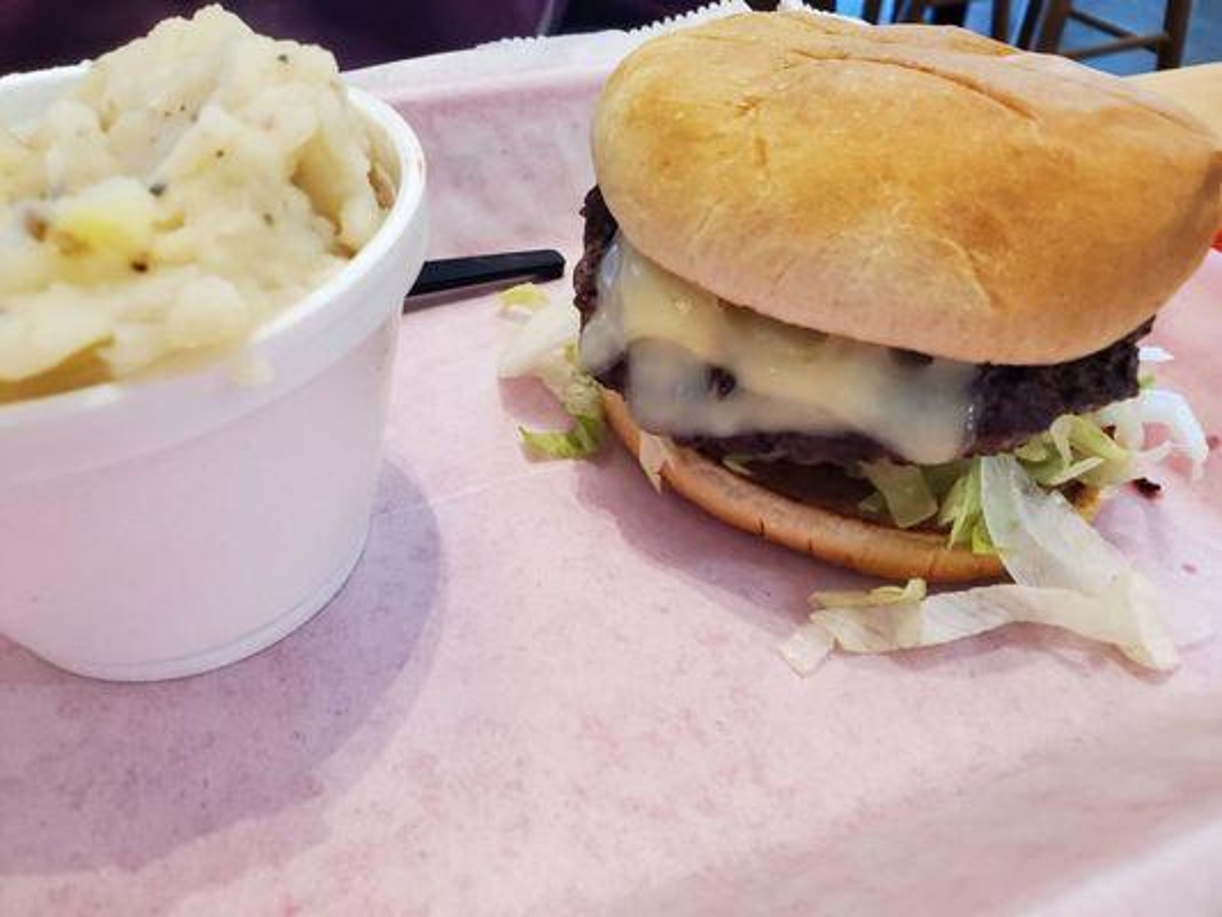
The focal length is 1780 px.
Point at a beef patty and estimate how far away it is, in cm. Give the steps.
Location: (991, 386)
Endpoints: (583, 326), (1129, 395)
Apparent span = sqrt((1129 - 583)^2 + (395 - 326)^2) = 550 px
Physical span: about 10.0 cm
Distance from the camera = focal length * physical span / apparent span = 1780 * 10.0 / 550 = 32.4 cm
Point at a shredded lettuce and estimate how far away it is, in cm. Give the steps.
Location: (1035, 594)
Endpoints: (782, 649), (1136, 571)
Apparent span = sqrt((1136 - 782)^2 + (649 - 571)^2) = 362 px
Physical span: about 6.6 cm
Distance from the camera = focal length * physical span / apparent span = 1780 * 6.6 / 362 = 32.5 cm
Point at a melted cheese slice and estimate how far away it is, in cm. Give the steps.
Location: (764, 370)
Endpoints: (590, 324), (966, 425)
Apparent span = sqrt((966 - 590)^2 + (425 - 324)^2) = 389 px
Physical span: about 7.2 cm
Distance from the camera = focal length * physical span / apparent span = 1780 * 7.2 / 389 = 32.9 cm
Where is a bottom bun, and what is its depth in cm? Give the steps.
Location: (815, 519)
Endpoints: (613, 427), (1003, 574)
Apparent span = sqrt((1003 - 613)^2 + (574 - 427)^2) = 417 px
Physical span: about 7.9 cm
Distance from the camera = focal length * physical span / apparent span = 1780 * 7.9 / 417 = 33.7 cm
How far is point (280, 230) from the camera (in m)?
0.257
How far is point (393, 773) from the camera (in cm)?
29.6
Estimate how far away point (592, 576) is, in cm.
33.5
